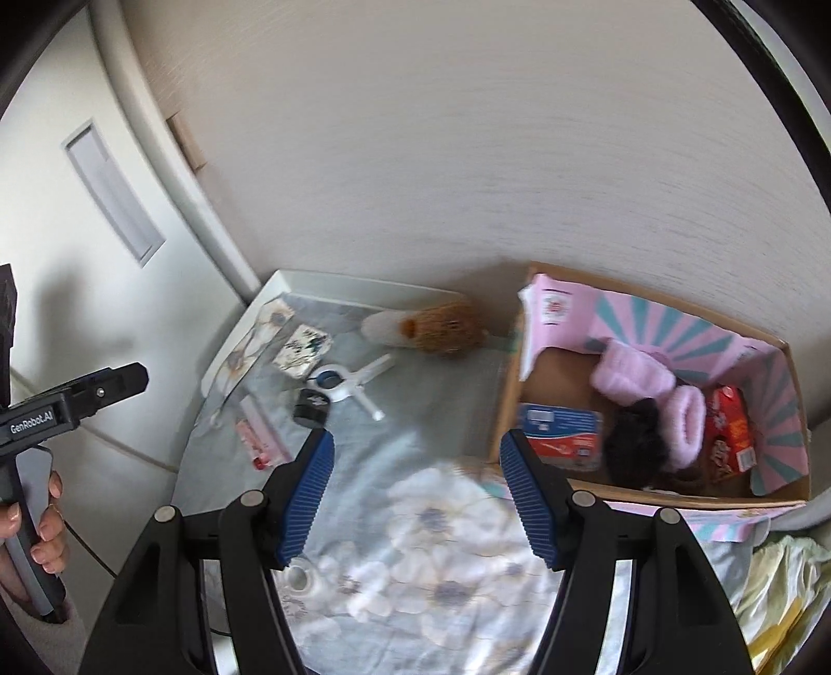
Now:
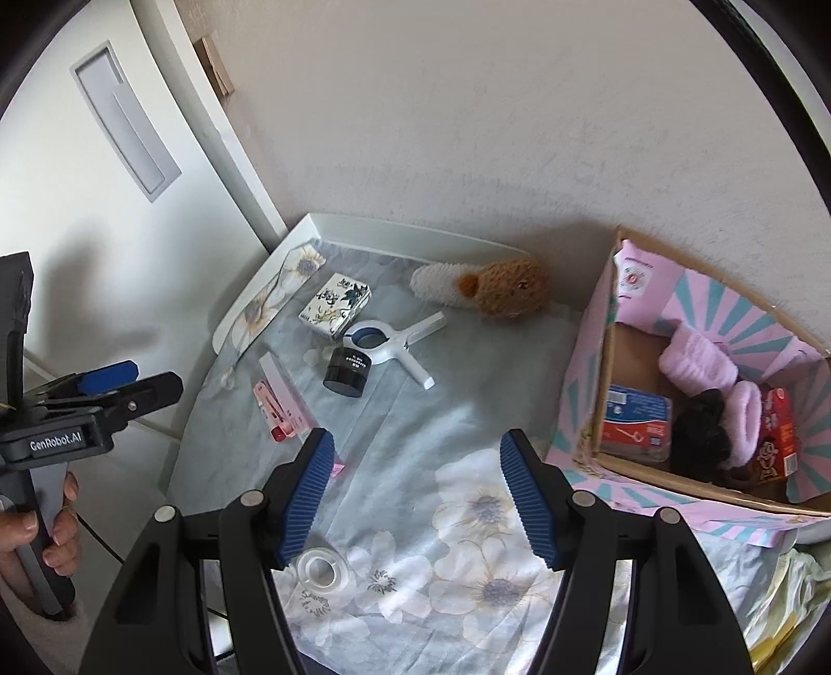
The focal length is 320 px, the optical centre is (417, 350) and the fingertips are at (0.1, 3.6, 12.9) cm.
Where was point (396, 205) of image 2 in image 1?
[347, 261]
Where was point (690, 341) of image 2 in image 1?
[619, 357]
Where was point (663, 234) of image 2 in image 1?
[578, 262]
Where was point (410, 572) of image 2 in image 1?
[370, 576]
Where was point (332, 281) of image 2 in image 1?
[298, 331]
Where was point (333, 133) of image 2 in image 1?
[289, 203]
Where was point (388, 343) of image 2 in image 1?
[344, 383]
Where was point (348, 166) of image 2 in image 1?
[304, 230]
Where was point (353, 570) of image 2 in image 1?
[324, 576]
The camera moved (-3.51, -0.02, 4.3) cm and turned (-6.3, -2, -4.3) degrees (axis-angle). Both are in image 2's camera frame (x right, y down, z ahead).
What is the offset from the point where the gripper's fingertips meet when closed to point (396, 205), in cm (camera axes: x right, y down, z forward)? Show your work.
Same point in image 1: (347, 261)
Lens distortion: small
Without the rotation = (347, 261) rotated by (6.3, 2, 4.3) degrees = (365, 218)
Shift in x = 365 - 396 = -31 px
Pixels from centre = 365 - 417 = -52 px
Depth = (focal length * move right - pixels from centre * move ahead) / shift = (320 * (-3.51) - (-52) * 4.3) / (-31) = (-1123.2 - (-223.6)) / (-31) = -899.6 / (-31) = 29.0 cm
Right of the camera: about -2.1 cm
Down from the camera: about -14.2 cm
From the fingertips = (right, down, depth) - fingertips = (-2.1, -14.2, 29.0) - (0.1, 3.6, 12.9) = (-2.2, -17.8, 16.1) cm
Is that point where the fingertips would close? no
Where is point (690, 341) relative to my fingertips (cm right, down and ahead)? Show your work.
Same point in image 1: (619, 357)
Lens distortion: too large to triangulate
Depth: about 17.7 cm
Right of the camera: about 20.9 cm
Down from the camera: about -0.7 cm
From the fingertips = (right, down, depth) - fingertips = (20.9, -0.7, 17.7) - (0.1, 3.6, 12.9) = (20.8, -4.3, 4.8) cm
Is that point where the fingertips would close? no
